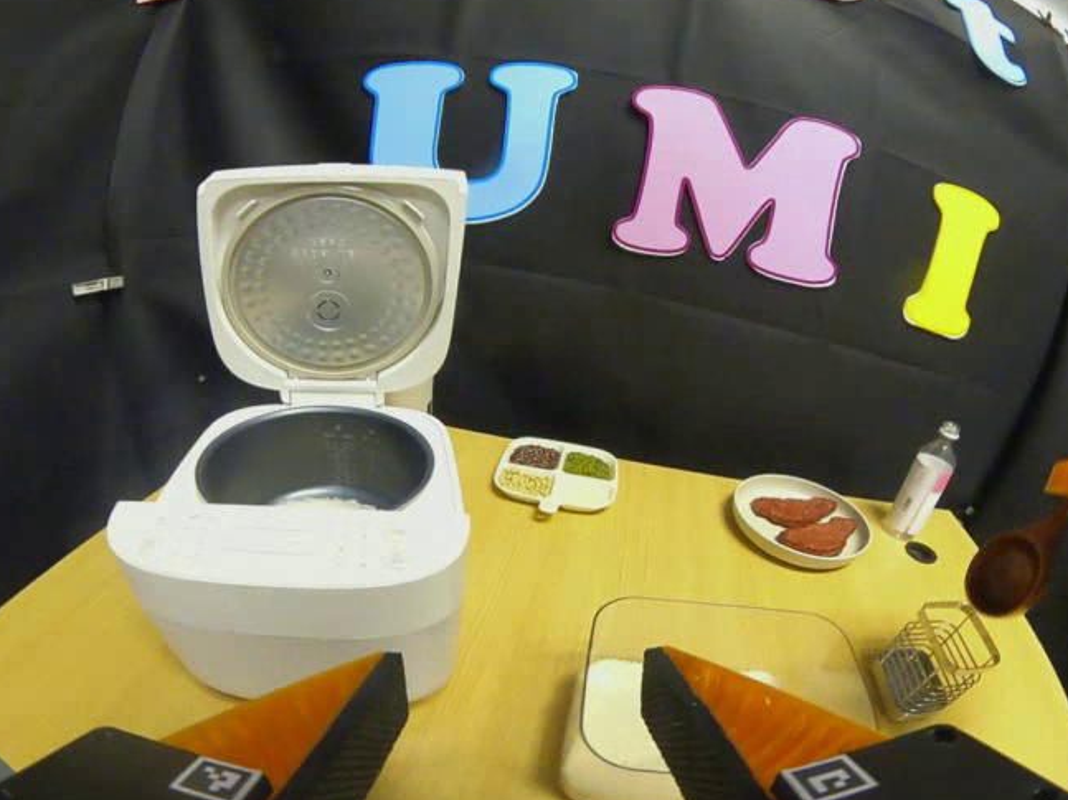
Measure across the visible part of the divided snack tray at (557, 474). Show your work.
True span ≈ 16.0 cm
Edges: (496, 466), (616, 492)
Span in the image = √((616 − 496)² + (492 − 466)²) = 123 px
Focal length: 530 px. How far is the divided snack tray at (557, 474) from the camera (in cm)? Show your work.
Distance = focal length × true span ÷ span in the image = 530 × 16.0 ÷ 123 = 68.9 cm
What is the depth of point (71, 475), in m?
0.705
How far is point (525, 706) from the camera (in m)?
0.360
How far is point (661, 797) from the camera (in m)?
0.237
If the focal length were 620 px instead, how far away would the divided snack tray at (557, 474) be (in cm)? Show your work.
Distance = focal length × true span ÷ span in the image = 620 × 16.0 ÷ 123 = 80.7 cm
